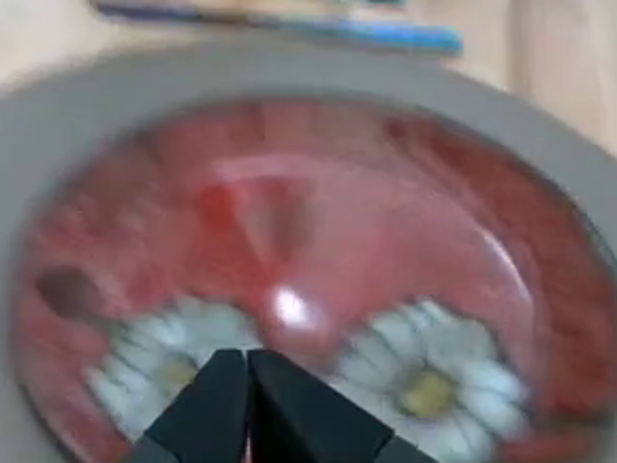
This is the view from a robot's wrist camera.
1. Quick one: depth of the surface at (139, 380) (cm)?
About 23 cm.
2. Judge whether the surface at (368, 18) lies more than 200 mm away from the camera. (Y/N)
Y
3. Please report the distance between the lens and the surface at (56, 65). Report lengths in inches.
The surface at (56, 65) sits about 15 in away.
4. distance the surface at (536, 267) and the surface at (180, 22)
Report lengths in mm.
272 mm or so.
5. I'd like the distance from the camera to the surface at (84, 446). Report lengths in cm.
About 20 cm.
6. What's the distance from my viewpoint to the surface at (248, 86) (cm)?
The surface at (248, 86) sits about 38 cm away.
